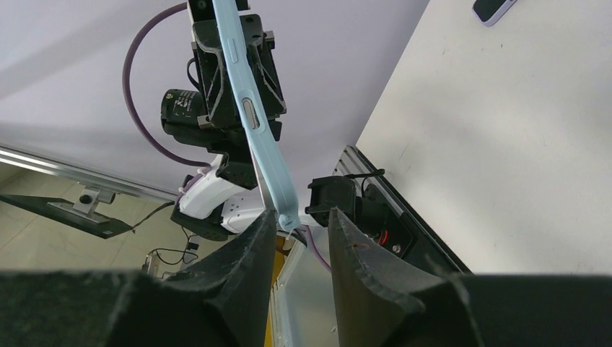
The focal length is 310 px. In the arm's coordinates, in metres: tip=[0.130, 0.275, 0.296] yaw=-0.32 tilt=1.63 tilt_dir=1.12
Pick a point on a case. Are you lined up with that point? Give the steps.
Case: at (249, 116)
Going straight down, the gripper lands: right of the image
Offset right in the image ≈ 0.016 m (measured parallel to the ground, though from here the point appears left of the landing spot)
Offset up in the image ≈ 0.039 m
Image right, in the arm's axes = (cos(yaw), sin(yaw)) = (cos(-0.32), sin(-0.32)) = (0.949, -0.315)
Image up, in the arm's axes = (-sin(yaw), cos(yaw)) = (0.315, 0.949)
Move = offset right · image right + offset up · image up = 0.016 · (0.949, -0.315) + 0.039 · (0.315, 0.949) = (0.027, 0.032) m
Goal = tip + move = (0.130, 0.275) + (0.027, 0.032) = (0.157, 0.307) m
Distance to move = √(0.027² + 0.032²) = 0.042 m
Lined up (within 0.02 m)? 0.042 ≥ 0.02, so no
